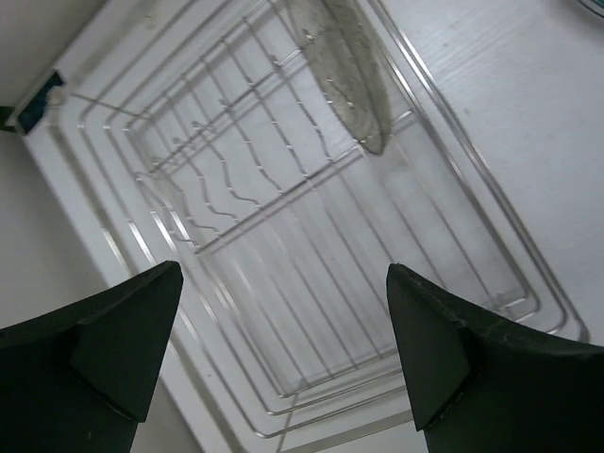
distant one of the spot at column 160, row 199, the spot at column 601, row 193 = The spot at column 160, row 199.
depth at the spot at column 218, row 168 = 42.7 cm.
the spot at column 540, row 248 distance to camera = 33.1 cm.
the spot at column 511, row 143 → the spot at column 540, row 248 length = 9.8 cm.
the spot at column 511, row 143 camera distance = 32.6 cm.
Distance (the spot at column 425, row 71, the spot at column 462, row 136) = 7.0 cm.
depth to the spot at column 425, row 71 = 34.1 cm.
the spot at column 462, row 136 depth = 33.9 cm.
